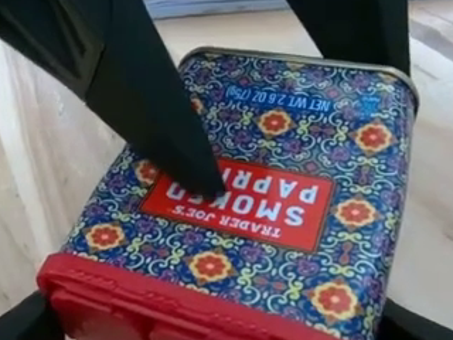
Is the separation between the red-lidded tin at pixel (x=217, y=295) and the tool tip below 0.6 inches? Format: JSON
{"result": false}
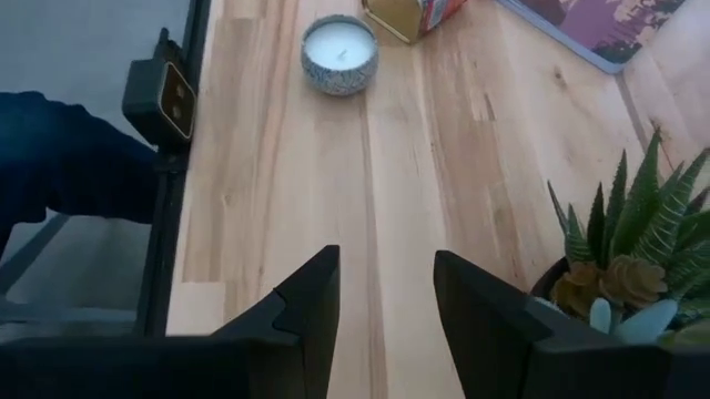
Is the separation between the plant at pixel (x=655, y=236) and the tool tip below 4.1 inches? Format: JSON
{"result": false}
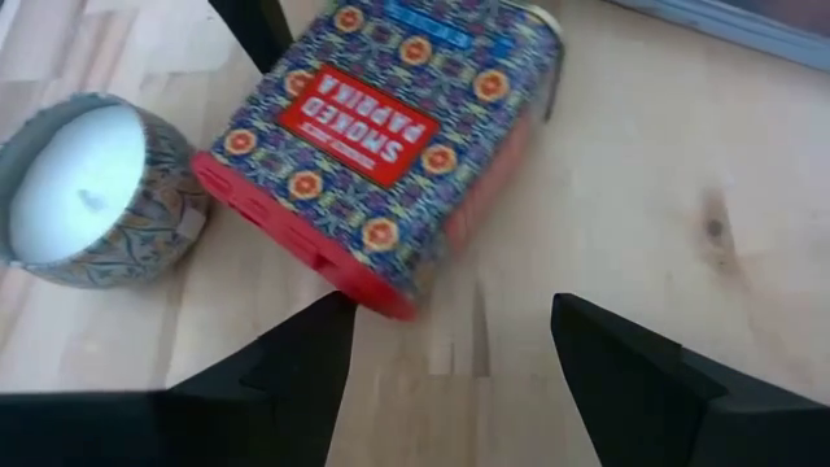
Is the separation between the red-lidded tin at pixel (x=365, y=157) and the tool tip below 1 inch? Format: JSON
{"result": false}
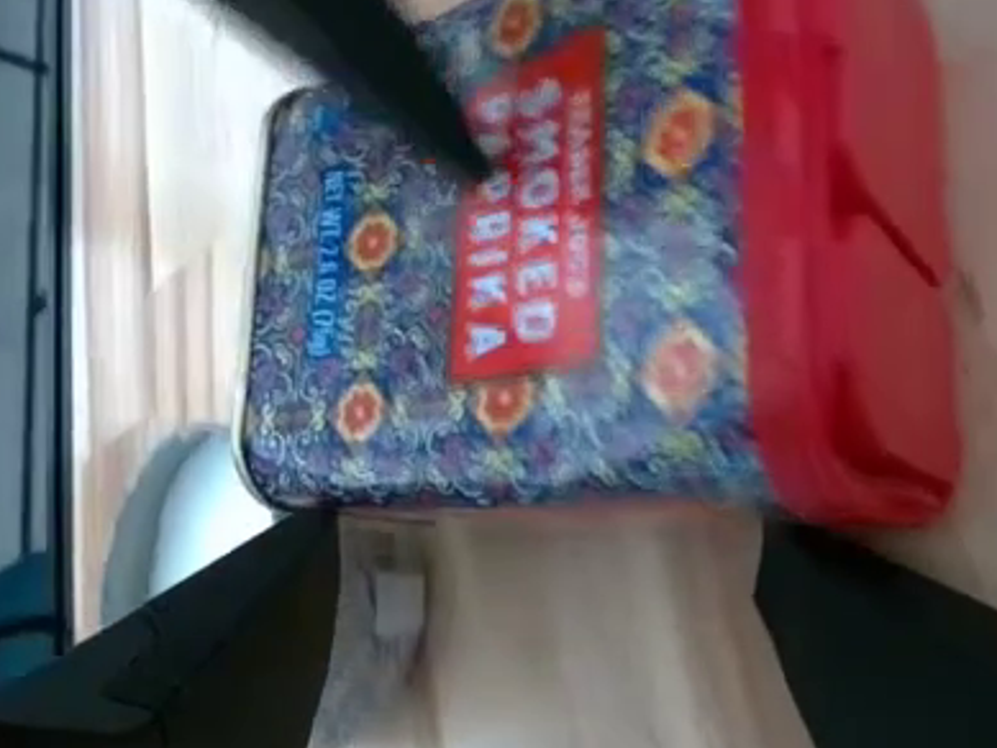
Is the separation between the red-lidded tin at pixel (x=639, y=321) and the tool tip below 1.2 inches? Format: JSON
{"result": false}
